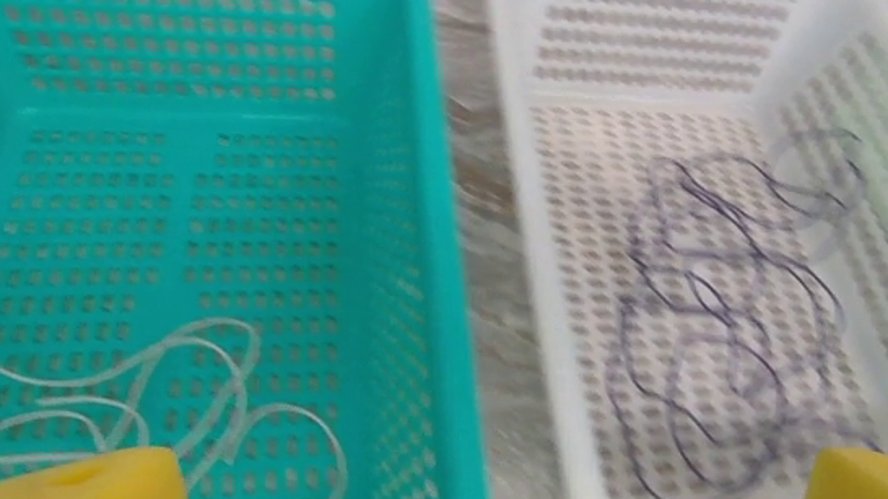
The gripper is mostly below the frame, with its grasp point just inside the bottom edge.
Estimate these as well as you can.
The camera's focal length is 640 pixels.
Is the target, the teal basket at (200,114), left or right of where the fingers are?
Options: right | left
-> left
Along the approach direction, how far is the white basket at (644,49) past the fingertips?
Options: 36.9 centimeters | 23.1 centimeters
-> 36.9 centimeters
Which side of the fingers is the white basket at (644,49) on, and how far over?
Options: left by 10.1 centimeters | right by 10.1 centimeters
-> right by 10.1 centimeters
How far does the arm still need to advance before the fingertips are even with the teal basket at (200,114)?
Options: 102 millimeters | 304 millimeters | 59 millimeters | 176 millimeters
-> 304 millimeters
